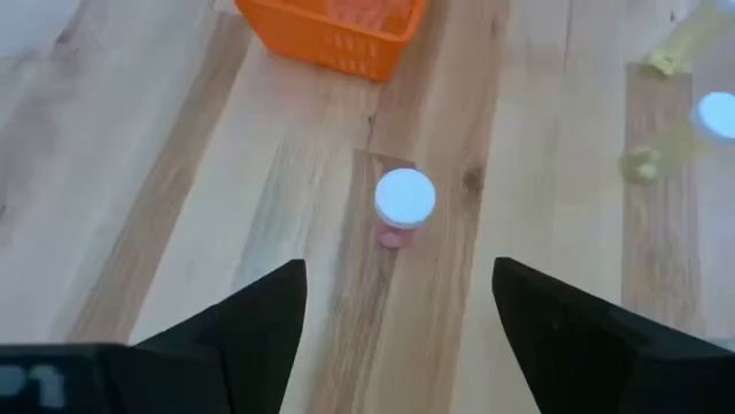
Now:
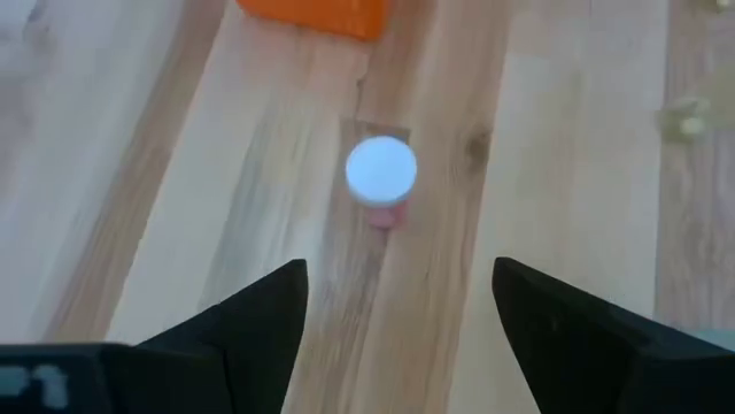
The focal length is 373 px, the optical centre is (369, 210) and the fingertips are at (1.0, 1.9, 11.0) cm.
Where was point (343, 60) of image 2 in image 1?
[356, 98]
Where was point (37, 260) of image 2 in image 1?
[59, 269]
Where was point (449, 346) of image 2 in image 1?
[451, 353]
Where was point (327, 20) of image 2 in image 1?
[345, 62]
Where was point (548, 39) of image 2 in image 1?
[532, 92]
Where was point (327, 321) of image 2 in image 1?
[341, 332]
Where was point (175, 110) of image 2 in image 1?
[199, 135]
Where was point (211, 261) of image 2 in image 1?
[233, 274]
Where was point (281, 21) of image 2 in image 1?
[303, 60]
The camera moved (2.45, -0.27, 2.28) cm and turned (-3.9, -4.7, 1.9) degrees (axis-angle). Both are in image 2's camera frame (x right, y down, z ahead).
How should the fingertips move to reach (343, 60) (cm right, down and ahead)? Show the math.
Match in image 1: (356, 98)
Lens distortion: small
Corrected for the turn = (356, 98) rotated by (3.9, 4.7, -1.9) degrees = (382, 70)
Disparity in x = 382 - 343 = 39 px
Pixels from centre = 382 - 369 = 13 px
Depth = (focal length * move right - pixels from centre * move ahead) / disparity = (373 * 2.45 - 13 * 2.28) / 39 = (913.85 - 29.64) / 39 = 884.21 / 39 = 22.7 cm
Right of the camera = (x - centre x) * depth / focal length = (343 - 369) * 22.7 / 373 = -1.6 cm
Down from the camera = (y - centre y) * depth / focal length = (60 - 210) * 22.7 / 373 = -9.1 cm
Offset = (right, down, depth) - fingertips = (-1.6, -9.1, 22.7) - (1.0, 1.9, 11.0) = (-2.6, -11.0, 11.7) cm
Between the fingers? no
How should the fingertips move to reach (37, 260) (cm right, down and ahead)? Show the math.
Match in image 1: (59, 269)
Lens distortion: small
Corrected for the turn = (59, 269) rotated by (3.9, 4.7, -1.9) degrees = (111, 249)
Disparity in x = 111 - 37 = 74 px
Pixels from centre = 111 - 369 = -258 px
Depth = (focal length * move right - pixels from centre * move ahead) / disparity = (373 * 2.45 - (-258) * 2.28) / 74 = (913.85 - (-588.24)) / 74 = 1502.09 / 74 = 20.3 cm
Right of the camera ~ -18.4 cm
Down from the camera ~ 2.7 cm
Offset = (right, down, depth) - fingertips = (-18.4, 2.7, 20.3) - (1.0, 1.9, 11.0) = (-19.4, 0.8, 9.3) cm
Between the fingers? no
